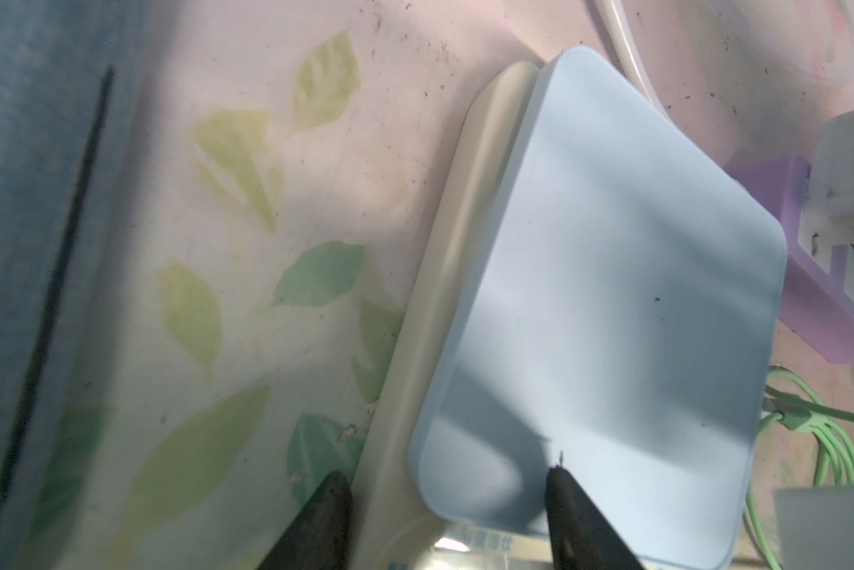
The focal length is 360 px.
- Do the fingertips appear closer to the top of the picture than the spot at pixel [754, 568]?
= yes
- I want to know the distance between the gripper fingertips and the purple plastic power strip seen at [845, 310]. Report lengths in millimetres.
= 220
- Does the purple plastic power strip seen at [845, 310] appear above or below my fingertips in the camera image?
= above
